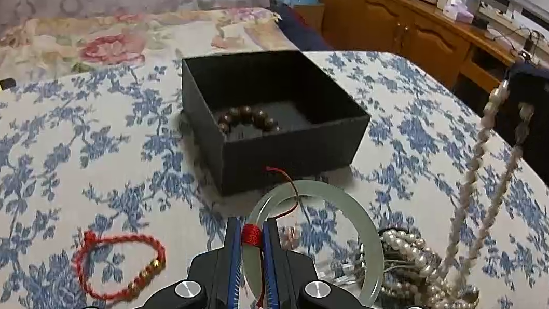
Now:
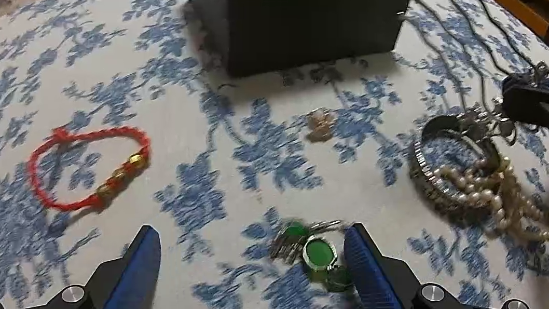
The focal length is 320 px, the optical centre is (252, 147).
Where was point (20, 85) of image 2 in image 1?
[39, 179]
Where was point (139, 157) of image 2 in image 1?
[158, 262]
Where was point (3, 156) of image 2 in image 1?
[35, 246]
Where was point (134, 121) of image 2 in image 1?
[148, 229]
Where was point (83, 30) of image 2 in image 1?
[91, 129]
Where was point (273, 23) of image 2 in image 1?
[257, 159]
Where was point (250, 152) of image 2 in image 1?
hidden
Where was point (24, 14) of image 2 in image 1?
[29, 94]
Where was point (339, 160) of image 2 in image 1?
hidden
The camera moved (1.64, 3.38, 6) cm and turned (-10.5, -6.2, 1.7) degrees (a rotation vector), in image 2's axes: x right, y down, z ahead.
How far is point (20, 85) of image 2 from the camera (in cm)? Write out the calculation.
Same point in image 1: (39, 179)
Lens distortion: too large to triangulate
Depth by eye: about 18.9 cm
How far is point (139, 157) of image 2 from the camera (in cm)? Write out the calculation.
Same point in image 1: (158, 262)
Lens distortion: too large to triangulate
Depth by eye: about 14.5 cm
